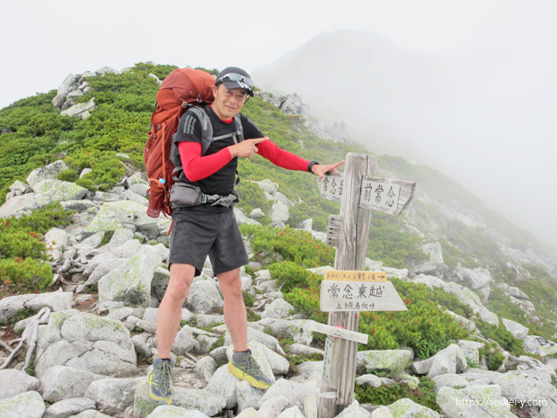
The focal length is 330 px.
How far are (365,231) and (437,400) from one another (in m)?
2.27

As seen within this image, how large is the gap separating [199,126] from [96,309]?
11.7 feet

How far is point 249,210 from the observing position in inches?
433

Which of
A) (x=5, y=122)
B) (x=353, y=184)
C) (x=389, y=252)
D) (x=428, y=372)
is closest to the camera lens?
(x=353, y=184)

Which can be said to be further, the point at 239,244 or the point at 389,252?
the point at 389,252

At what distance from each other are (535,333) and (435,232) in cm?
957

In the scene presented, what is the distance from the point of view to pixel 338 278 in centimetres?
280

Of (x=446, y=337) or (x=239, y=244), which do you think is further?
(x=446, y=337)

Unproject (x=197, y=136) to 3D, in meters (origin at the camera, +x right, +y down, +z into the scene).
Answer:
(-0.70, -0.63, 2.85)

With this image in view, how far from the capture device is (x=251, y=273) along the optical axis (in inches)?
288

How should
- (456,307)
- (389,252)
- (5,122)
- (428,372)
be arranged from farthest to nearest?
(5,122) → (389,252) → (456,307) → (428,372)

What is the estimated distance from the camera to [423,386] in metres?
4.04

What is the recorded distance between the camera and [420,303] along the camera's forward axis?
6355mm

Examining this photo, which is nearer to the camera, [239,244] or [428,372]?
[239,244]

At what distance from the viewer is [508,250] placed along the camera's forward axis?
76.0 feet

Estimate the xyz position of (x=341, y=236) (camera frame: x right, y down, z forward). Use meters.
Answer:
(0.58, 0.25, 3.01)

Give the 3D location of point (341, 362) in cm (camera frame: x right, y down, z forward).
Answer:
(57, 139, 299)

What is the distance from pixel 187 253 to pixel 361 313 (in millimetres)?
3549

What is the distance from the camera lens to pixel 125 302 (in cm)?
493

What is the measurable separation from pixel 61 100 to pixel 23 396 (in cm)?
2348

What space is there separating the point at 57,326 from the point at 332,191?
3.28 metres

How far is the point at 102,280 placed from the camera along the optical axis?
5.19 meters

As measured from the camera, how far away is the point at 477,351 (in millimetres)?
5129
